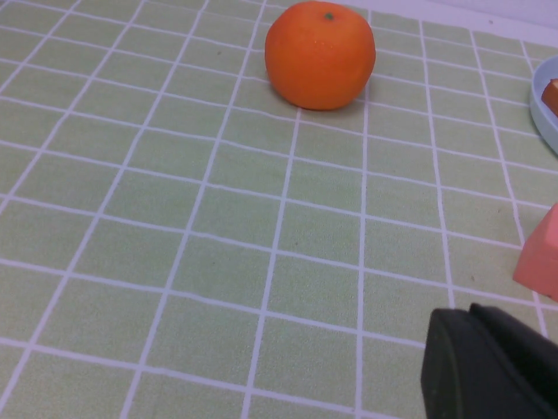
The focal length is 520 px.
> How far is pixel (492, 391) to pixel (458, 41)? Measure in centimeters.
43.4
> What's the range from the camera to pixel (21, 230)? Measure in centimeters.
25.2
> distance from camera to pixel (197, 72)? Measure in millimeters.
369
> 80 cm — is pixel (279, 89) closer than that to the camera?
Yep
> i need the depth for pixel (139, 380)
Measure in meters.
0.211
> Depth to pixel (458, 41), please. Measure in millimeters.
466
